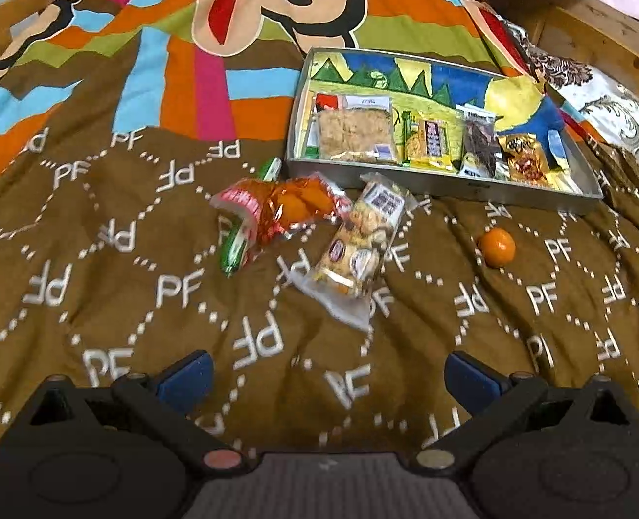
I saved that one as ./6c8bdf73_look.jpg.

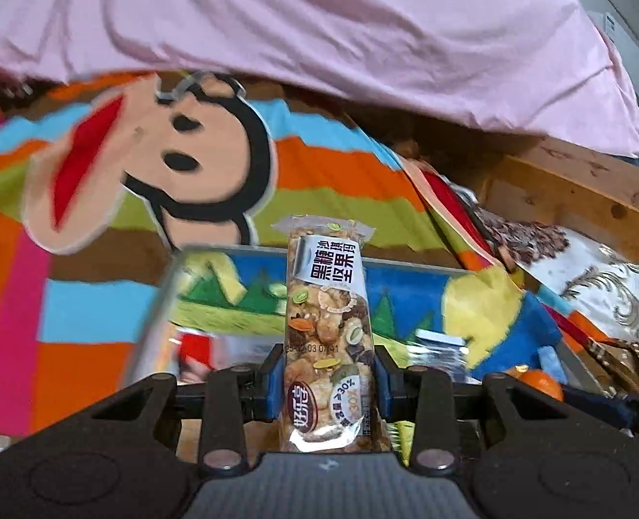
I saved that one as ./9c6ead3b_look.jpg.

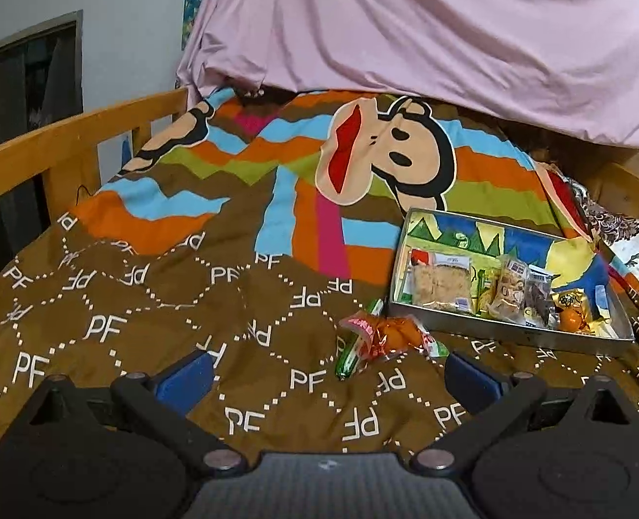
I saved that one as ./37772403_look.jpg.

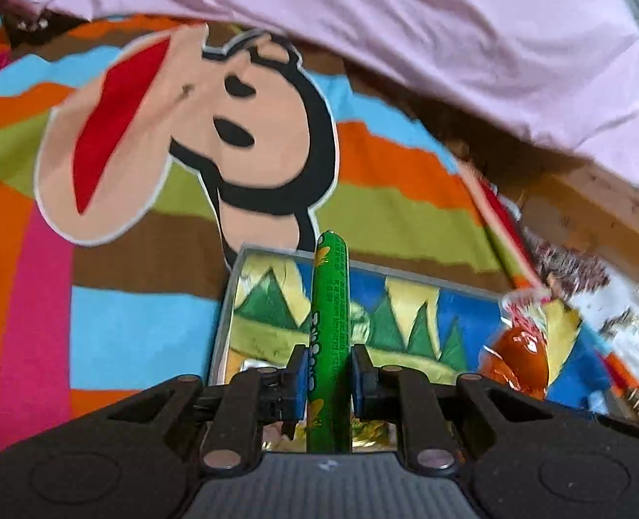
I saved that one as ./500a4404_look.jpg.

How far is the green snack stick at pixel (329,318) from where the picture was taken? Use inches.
The depth is 5.7 inches.
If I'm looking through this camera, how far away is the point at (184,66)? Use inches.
Maybe 12.6 inches.
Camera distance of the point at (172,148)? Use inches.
I'd say 10.8 inches.
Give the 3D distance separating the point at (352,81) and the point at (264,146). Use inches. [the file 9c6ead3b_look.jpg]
Close to 8.7 inches.
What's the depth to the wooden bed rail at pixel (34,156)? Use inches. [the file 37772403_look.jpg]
Approximately 13.6 inches.
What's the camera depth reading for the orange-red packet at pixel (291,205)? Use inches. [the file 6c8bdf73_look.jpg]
That's 10.8 inches.
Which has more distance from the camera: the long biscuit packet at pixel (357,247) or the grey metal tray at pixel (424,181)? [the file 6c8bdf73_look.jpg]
The grey metal tray is the farther one.
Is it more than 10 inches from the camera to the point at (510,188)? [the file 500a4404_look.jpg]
Yes.
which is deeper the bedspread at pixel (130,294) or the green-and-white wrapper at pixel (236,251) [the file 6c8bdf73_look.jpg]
That would be the green-and-white wrapper.
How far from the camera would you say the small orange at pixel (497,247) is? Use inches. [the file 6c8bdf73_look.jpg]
Approximately 11.1 inches.
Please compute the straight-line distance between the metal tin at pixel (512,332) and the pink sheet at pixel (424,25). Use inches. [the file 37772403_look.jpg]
Somewhere around 30.5 inches.
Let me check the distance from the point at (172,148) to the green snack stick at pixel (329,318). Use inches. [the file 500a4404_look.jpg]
Roughly 8.5 inches.
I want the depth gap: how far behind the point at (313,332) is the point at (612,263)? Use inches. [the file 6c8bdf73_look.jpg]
Close to 3.0 inches.
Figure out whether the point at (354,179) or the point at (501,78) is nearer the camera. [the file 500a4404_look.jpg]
It looks like the point at (354,179) is nearer.
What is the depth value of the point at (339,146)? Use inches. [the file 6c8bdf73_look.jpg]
Close to 13.4 inches.
